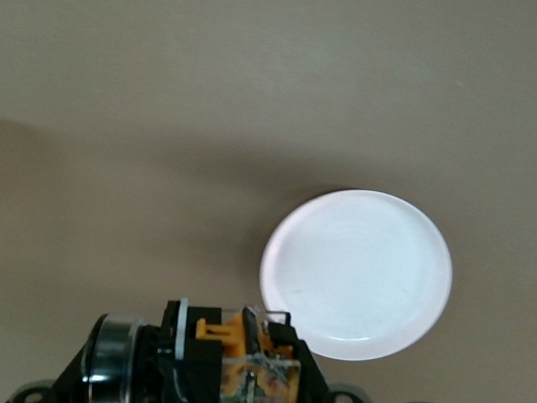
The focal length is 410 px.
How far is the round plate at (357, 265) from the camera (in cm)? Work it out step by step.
True span: about 18.2 cm
Opposite edges: (293, 211), (423, 334)
Apparent span = sqrt((423 - 293)^2 + (334 - 211)^2) = 179 px
Depth = focal length * true span / apparent span = 410 * 18.2 / 179 = 41.7 cm
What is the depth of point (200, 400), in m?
0.120
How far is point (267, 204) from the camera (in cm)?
41.7
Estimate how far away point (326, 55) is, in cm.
37.6
